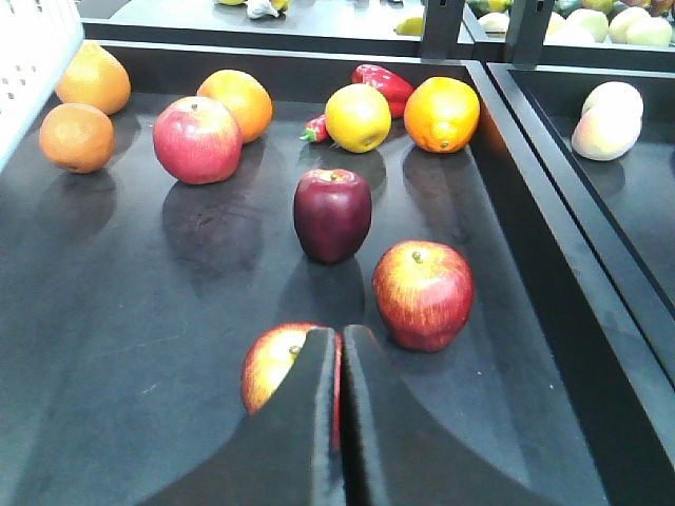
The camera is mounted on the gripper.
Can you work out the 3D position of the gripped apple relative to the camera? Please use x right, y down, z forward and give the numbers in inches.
(2.5, 1.2, 14.6)
